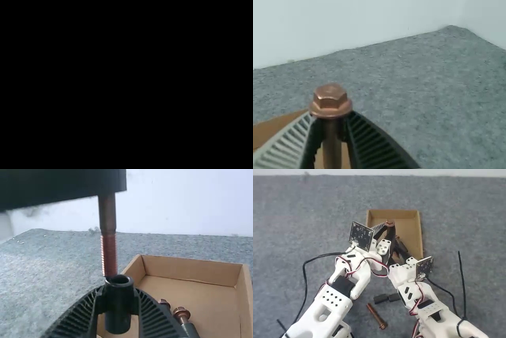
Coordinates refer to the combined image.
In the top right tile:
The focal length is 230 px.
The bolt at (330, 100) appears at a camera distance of 0.102 meters.
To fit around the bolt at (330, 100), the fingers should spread 0.018 meters.
